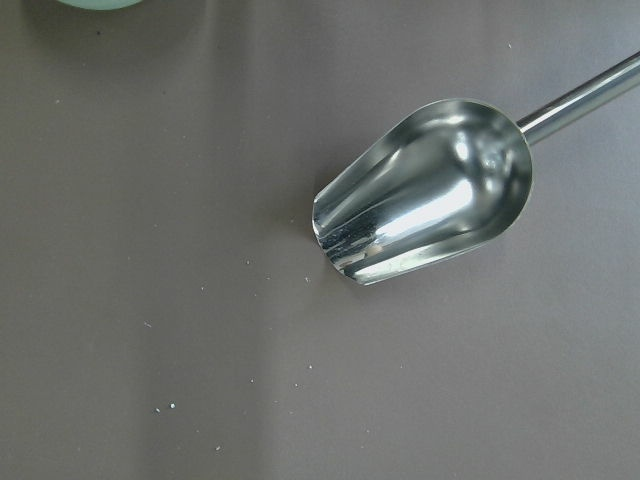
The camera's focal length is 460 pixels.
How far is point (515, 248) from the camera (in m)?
0.334
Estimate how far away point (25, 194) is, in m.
0.334
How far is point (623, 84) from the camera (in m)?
0.284
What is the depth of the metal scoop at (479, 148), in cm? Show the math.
Real size ≈ 8.5 cm
Opposite edges: (447, 100), (521, 210)
Size in the image = √((521 - 447)² + (210 - 100)²) = 133 px
Distance = focal length × real size / size in the image = 460 × 8.5 / 133 = 29.4 cm
